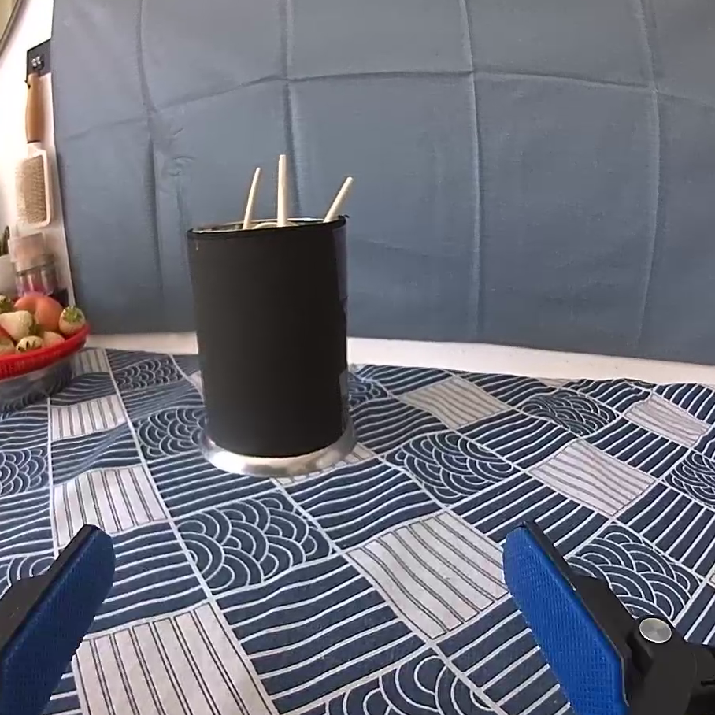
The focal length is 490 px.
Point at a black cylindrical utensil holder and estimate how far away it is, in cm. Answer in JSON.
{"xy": [271, 289], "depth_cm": 28.2}
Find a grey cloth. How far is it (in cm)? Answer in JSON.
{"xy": [590, 105], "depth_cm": 37.6}
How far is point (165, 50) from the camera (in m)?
0.492
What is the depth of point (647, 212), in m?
0.399
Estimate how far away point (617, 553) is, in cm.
22.1
